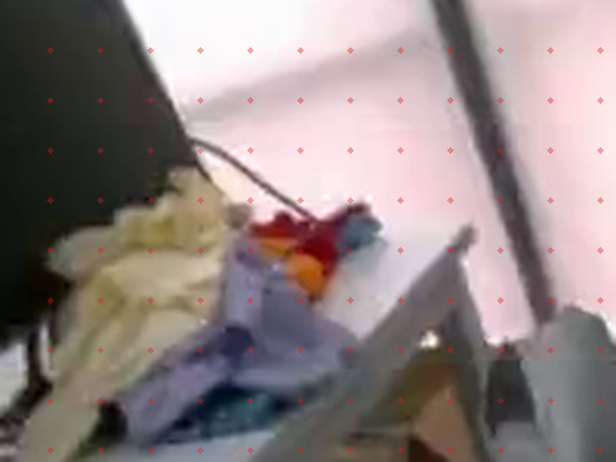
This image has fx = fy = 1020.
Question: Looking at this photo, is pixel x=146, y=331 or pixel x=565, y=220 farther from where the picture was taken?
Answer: pixel x=565, y=220

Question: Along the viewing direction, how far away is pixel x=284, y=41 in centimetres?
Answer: 225

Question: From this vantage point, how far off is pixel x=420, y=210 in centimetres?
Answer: 224

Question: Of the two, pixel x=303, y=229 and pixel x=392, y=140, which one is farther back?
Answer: pixel x=392, y=140

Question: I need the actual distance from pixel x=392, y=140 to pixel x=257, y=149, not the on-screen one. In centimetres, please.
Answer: 33

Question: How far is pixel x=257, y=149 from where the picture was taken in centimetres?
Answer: 238

